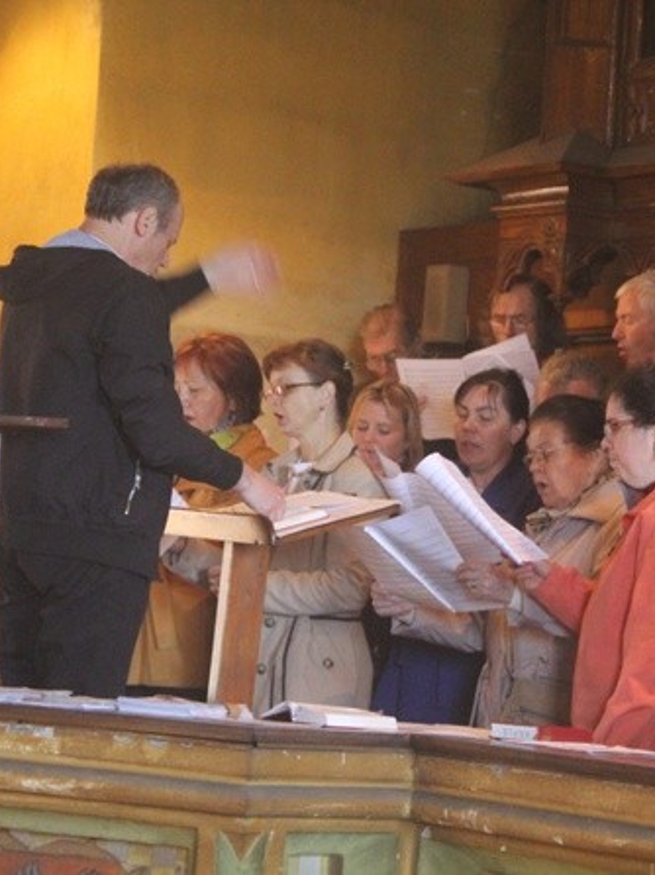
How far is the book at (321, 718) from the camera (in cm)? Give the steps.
Opposite edges: (264, 712), (398, 725)
Physical span ≈ 20.0 cm
Span in the image = √((398 - 264)² + (725 - 712)²) = 135 px
Focal length ≈ 2300 px
Depth = focal length × physical span / span in the image = 2300 × 20.0 / 135 = 340.7 cm
